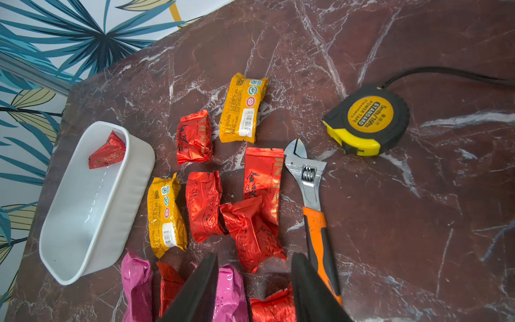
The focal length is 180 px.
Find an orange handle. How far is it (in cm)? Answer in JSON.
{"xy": [319, 248], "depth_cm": 20.0}
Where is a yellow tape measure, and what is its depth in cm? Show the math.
Pixel: (367, 123)
Opposite edges: (348, 96), (390, 147)
Size in the image = √((390 − 348)² + (147 − 96)²) = 66 px
True size ≈ 6.9 cm
Distance from the camera = focal length × true size ÷ size in the image = 180 × 6.9 ÷ 66 = 18.8 cm
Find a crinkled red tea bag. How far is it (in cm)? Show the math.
Pixel: (263, 159)
Opposite edges: (244, 189), (279, 192)
Size in the image = √((279 − 244)² + (192 − 189)²) = 35 px
True size ≈ 4.9 cm
Distance from the camera = focal length × true size ÷ size in the image = 180 × 4.9 ÷ 35 = 25.2 cm
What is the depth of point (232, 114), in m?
0.27
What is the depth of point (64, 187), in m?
0.35
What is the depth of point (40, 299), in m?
0.39
